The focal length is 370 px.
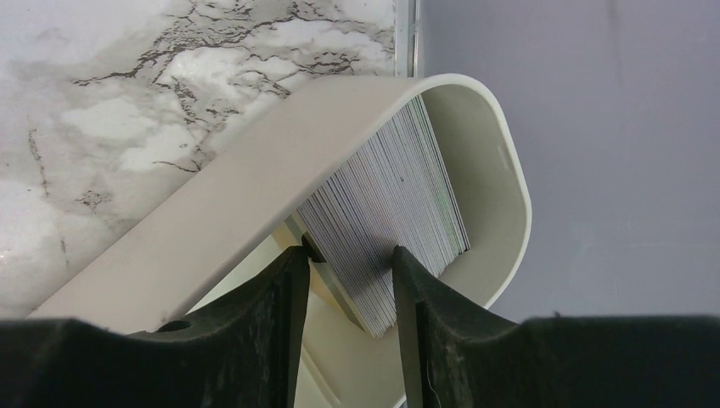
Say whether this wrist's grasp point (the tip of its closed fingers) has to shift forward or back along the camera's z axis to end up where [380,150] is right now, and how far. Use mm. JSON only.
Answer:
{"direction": "back", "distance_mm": 21}

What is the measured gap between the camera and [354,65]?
0.177 meters

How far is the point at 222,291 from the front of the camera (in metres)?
0.170

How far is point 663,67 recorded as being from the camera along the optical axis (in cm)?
14.0

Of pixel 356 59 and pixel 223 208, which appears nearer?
pixel 223 208

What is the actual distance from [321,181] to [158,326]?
0.177ft

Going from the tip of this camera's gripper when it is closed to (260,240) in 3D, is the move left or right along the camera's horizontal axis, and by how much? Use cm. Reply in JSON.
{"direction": "left", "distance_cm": 2.1}

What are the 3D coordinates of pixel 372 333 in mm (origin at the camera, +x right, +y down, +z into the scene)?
(4, 55, 158)

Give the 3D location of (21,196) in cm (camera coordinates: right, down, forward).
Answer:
(-11.8, -0.3, 12.6)

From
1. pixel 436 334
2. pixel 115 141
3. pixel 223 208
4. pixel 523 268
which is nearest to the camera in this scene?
pixel 436 334

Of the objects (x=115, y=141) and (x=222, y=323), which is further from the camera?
(x=115, y=141)

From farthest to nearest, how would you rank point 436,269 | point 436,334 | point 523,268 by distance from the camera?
point 523,268 → point 436,269 → point 436,334

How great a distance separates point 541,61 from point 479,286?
0.365ft

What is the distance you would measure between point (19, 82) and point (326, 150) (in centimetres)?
10.3

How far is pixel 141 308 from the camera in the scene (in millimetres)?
99

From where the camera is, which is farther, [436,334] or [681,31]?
[681,31]

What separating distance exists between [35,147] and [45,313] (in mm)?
58

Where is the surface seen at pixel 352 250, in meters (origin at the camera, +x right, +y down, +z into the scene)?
(-0.003, 0.016, 0.137)

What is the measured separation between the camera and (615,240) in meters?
0.173

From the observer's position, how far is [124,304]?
0.344 ft

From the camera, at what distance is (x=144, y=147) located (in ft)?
0.463

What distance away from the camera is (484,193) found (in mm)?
155

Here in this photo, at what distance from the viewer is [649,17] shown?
140 millimetres

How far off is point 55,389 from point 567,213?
0.670 feet

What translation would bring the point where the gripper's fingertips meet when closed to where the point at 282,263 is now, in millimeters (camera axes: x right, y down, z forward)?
(-20, 0, -31)

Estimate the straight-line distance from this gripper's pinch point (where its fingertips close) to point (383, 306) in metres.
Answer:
0.028

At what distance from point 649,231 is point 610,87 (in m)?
0.065
